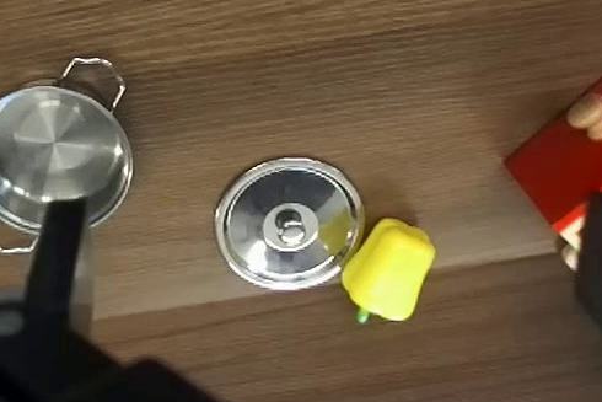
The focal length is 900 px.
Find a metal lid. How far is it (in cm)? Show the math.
Location: (288, 215)
Endpoints: (215, 223), (361, 223)
Size in the image = 361 − 215 = 146 px
Physical size ≈ 9.6 cm
Depth = focal length × physical size ÷ size in the image = 900 × 9.6 ÷ 146 = 59.2 cm
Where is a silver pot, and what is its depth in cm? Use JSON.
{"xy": [47, 154], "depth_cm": 57.4}
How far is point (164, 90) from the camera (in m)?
0.559
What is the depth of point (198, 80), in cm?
55.6
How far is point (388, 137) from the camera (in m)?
0.571
